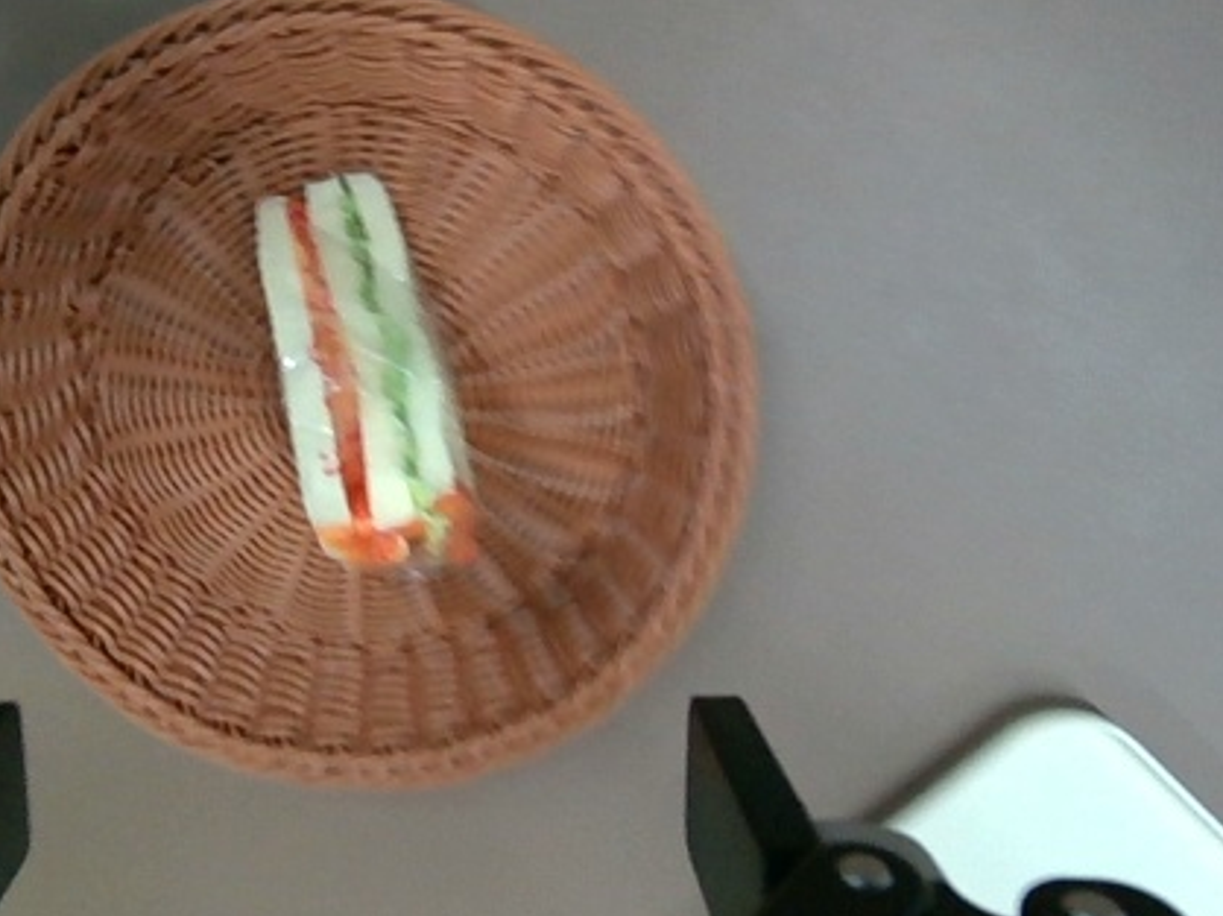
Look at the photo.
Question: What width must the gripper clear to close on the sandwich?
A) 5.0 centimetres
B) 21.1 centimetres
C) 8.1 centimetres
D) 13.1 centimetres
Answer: A

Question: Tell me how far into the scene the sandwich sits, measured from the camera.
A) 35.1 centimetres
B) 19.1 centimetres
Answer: A

